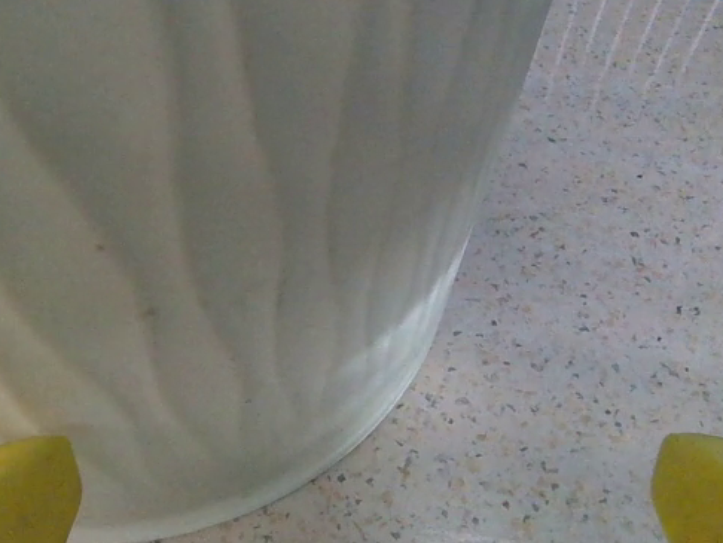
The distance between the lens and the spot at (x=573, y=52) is 34.0 centimeters.
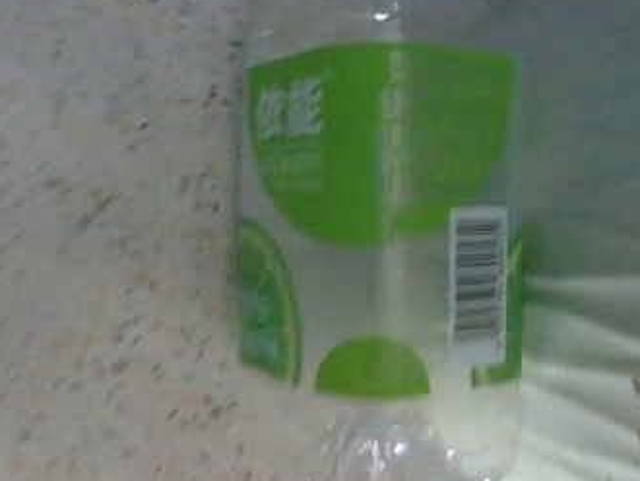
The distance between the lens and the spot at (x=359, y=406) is 15.7 centimeters.
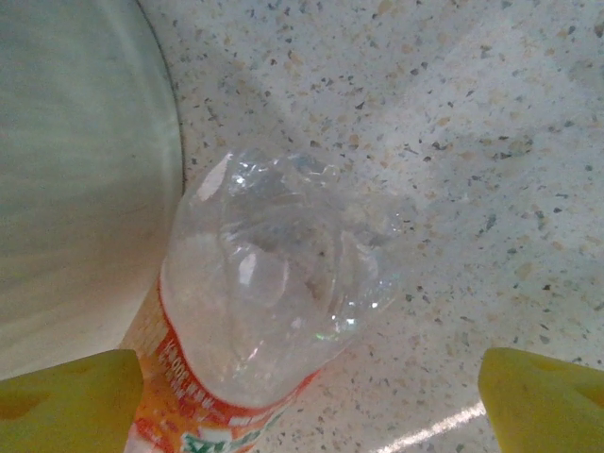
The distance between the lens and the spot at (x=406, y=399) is 12.7 centimeters.
